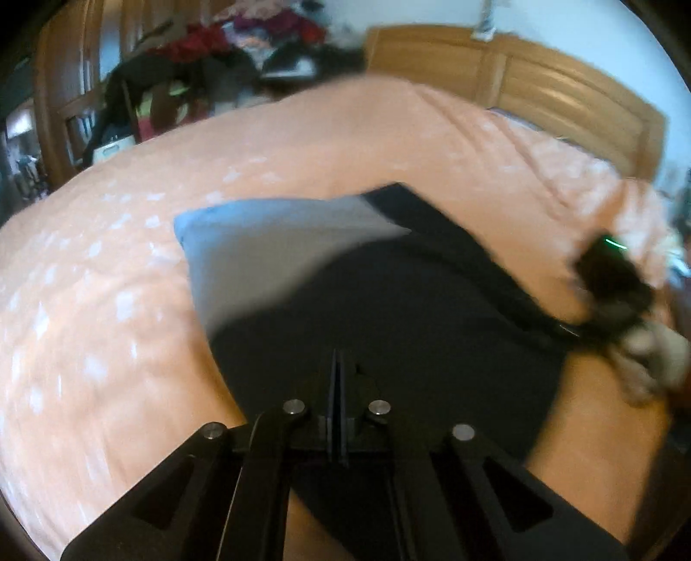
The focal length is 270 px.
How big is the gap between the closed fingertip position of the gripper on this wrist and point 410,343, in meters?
0.07

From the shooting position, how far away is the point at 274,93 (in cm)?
104.8

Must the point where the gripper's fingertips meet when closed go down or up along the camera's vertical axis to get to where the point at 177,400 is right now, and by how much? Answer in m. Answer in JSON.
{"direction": "down", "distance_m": 0.048}

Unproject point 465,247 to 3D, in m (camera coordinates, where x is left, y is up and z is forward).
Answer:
(-0.129, 0.040, 0.263)

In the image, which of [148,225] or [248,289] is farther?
[148,225]

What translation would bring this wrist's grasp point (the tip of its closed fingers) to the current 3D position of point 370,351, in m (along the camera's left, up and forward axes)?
(-0.017, -0.009, 0.042)

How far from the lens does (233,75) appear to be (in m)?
0.89

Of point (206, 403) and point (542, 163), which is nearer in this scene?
point (206, 403)

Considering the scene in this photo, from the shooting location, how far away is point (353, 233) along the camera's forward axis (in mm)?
251

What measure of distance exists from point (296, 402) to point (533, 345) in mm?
217

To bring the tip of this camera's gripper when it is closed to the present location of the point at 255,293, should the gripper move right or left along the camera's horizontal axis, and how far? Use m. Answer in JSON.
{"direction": "left", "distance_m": 0.068}

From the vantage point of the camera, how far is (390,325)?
18.8 centimetres

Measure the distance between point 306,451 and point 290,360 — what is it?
0.10 m

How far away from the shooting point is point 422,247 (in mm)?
251

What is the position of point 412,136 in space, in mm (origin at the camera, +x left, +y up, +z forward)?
(-162, 357, 551)

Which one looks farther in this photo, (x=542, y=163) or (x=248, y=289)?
(x=542, y=163)

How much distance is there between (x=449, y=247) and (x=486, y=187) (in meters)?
0.29

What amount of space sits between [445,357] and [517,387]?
6.6 centimetres

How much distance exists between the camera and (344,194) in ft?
1.20

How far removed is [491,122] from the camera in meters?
0.58

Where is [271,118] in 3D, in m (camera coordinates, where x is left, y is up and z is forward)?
(0.222, 0.501, 0.666)

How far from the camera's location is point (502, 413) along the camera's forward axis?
14.6 cm

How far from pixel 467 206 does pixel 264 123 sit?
0.60 metres

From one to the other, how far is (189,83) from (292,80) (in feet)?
1.77

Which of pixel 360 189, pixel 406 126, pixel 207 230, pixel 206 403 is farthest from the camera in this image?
pixel 406 126

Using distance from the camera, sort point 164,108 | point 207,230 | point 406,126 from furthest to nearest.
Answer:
point 164,108 → point 406,126 → point 207,230

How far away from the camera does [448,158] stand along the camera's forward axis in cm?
49.3
